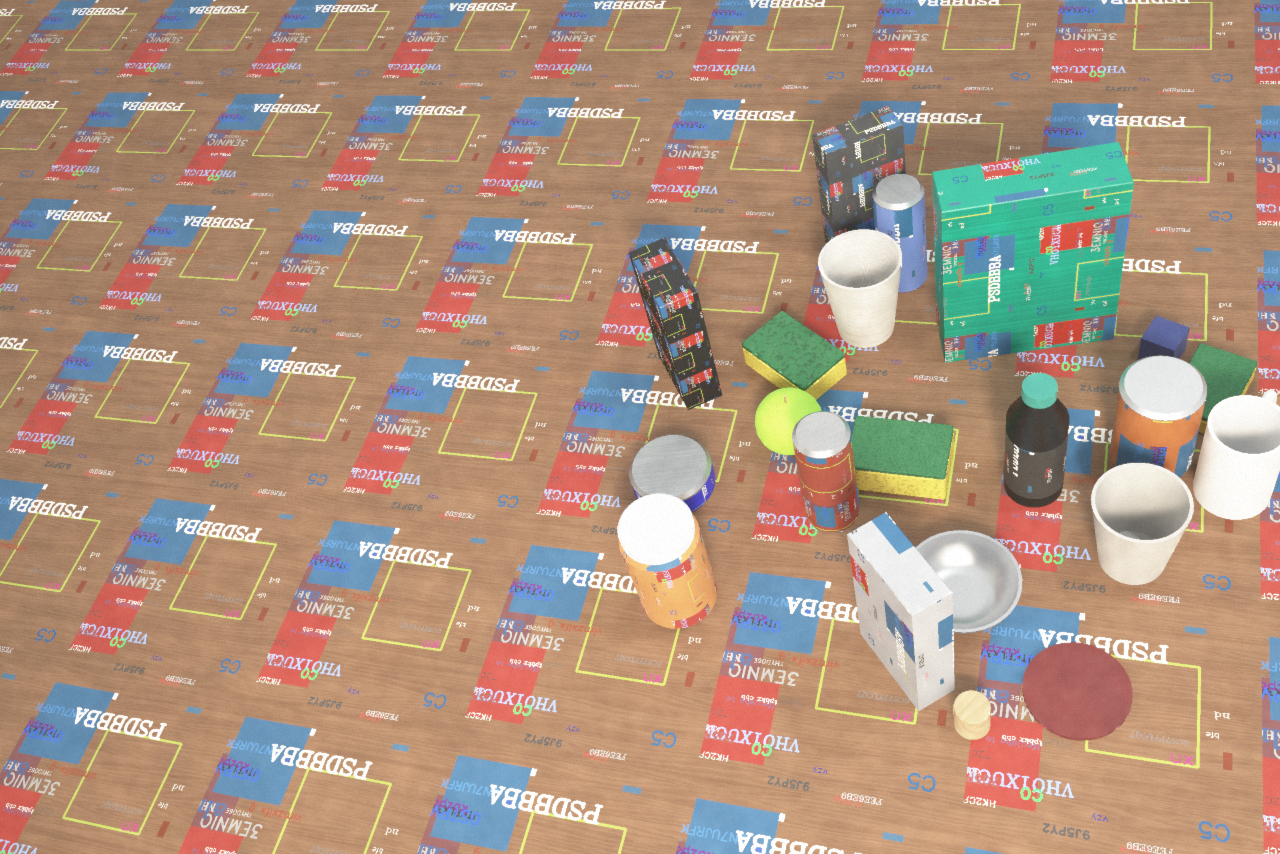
The camera's distance to the bottle at [1036, 443] comes out to 117.0 centimeters.
The spot at [1147, 377] has a depth from the camera of 118.3 centimeters.
From the viewpoint of this photo, the box at [903, 610] is 103.1 centimeters away.
